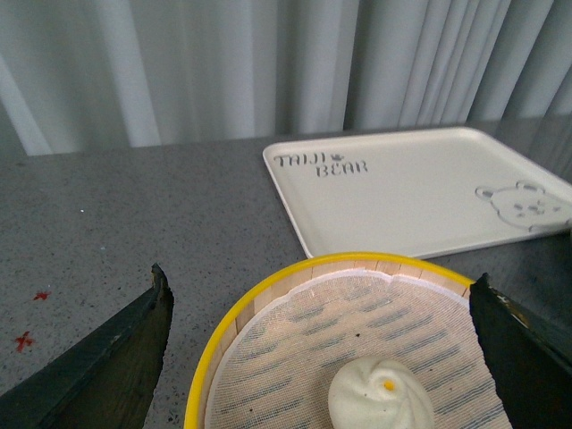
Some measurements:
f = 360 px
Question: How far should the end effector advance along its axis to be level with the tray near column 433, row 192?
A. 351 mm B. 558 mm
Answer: A. 351 mm

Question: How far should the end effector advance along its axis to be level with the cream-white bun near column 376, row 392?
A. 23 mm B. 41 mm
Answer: B. 41 mm

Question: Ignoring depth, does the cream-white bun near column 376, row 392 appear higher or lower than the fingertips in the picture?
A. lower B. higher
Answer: A. lower

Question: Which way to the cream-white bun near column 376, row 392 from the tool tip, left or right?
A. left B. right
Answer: B. right

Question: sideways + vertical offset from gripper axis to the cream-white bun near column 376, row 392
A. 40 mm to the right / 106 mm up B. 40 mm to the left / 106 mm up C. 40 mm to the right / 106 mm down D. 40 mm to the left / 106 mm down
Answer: C. 40 mm to the right / 106 mm down

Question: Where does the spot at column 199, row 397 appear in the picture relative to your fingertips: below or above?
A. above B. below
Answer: B. below

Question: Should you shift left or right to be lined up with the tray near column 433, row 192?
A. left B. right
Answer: B. right

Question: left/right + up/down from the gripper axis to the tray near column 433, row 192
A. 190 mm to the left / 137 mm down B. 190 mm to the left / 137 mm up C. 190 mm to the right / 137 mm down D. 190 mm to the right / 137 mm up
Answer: C. 190 mm to the right / 137 mm down

